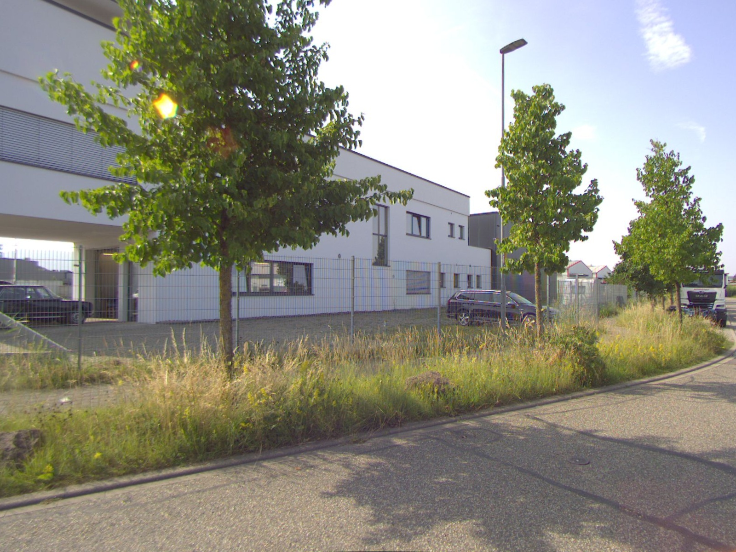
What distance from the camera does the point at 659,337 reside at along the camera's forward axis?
412 inches

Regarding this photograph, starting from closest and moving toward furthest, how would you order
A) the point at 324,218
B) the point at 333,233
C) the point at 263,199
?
the point at 263,199
the point at 324,218
the point at 333,233

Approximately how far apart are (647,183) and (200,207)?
13008 mm

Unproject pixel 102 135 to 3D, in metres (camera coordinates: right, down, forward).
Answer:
(-2.53, -1.29, 4.41)

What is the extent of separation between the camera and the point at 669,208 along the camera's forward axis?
40.8 feet

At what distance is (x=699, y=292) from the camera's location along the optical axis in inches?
1144

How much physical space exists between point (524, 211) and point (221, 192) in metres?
5.37

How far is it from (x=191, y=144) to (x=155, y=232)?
3.50 feet

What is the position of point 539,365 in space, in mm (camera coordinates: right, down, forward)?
(2832, 1418, 7390)

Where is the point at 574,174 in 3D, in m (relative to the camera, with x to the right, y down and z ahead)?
(3.47, -1.64, 7.51)

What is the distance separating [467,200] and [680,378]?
103 feet

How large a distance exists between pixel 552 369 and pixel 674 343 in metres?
5.10

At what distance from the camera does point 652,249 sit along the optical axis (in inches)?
513

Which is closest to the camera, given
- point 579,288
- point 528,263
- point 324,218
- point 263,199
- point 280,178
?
point 263,199

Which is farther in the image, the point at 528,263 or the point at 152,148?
the point at 528,263

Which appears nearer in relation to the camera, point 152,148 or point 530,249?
point 152,148

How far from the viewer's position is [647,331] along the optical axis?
437 inches

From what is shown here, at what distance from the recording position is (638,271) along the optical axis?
2384 cm

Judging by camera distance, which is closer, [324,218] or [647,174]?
[324,218]

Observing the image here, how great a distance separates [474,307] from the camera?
39.9 ft

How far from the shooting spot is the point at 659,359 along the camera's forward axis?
9120 mm

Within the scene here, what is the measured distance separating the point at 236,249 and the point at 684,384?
24.6 ft

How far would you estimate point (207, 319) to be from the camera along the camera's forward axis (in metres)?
17.7
